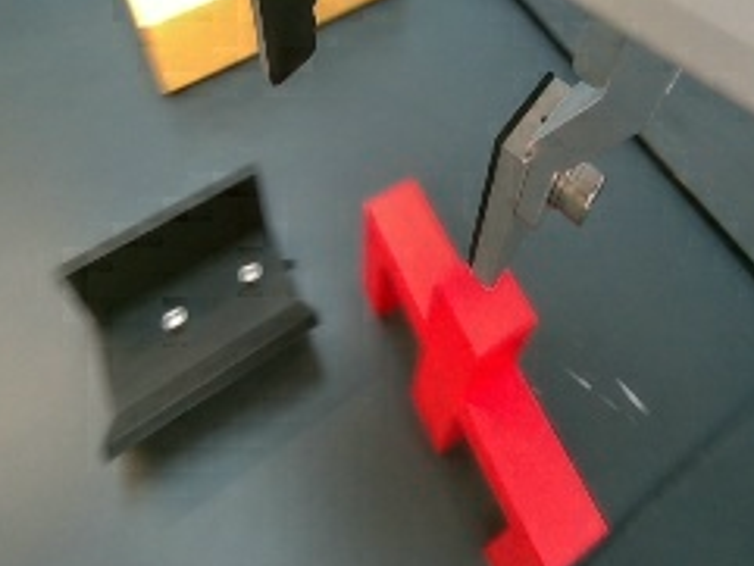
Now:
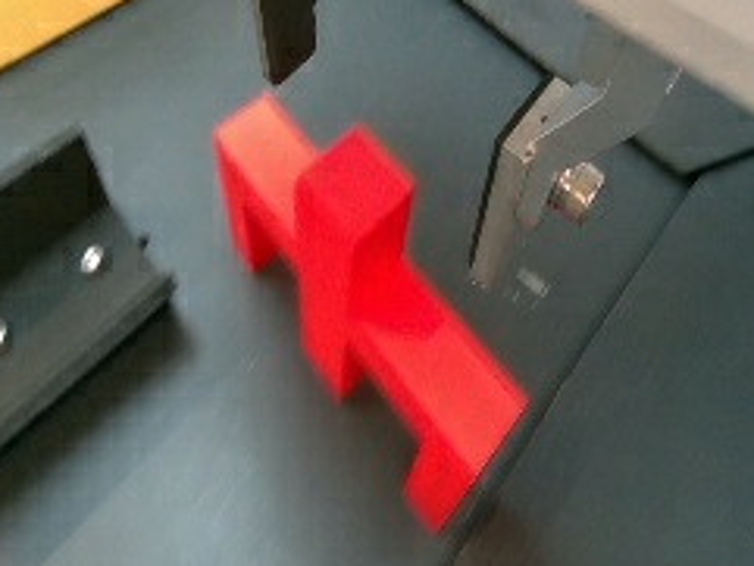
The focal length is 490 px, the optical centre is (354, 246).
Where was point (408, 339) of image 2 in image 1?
[509, 437]
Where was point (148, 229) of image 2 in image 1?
[295, 255]
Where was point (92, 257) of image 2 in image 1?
[251, 272]
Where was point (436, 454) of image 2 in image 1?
[519, 541]
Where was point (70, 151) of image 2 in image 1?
[243, 186]
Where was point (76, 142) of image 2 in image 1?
[249, 179]
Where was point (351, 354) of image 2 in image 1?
[456, 426]
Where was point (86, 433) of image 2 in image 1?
[233, 415]
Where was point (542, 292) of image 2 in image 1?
[643, 414]
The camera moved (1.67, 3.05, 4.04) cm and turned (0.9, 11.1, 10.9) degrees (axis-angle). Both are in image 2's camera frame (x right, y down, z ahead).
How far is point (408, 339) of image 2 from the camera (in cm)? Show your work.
In image 1: (509, 437)
Lens distortion: small, but non-square pixels can throw off triangulation
Estimated depth ≈ 18.3 cm
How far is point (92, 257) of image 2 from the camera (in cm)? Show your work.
In image 1: (251, 272)
Lens distortion: small
Corrected for the turn = (251, 272) rotated by (-0.9, -11.1, -10.9) degrees = (155, 311)
Disparity in x = 155 - 92 = 63 px
Pixels from centre = 155 - 354 = -199 px
Depth = (focal length * move right - pixels from centre * move ahead) / disparity = (490 * 1.67 - (-199) * 4.04) / 63 = (818.3 - (-803.96)) / 63 = 1622.26 / 63 = 25.8 cm
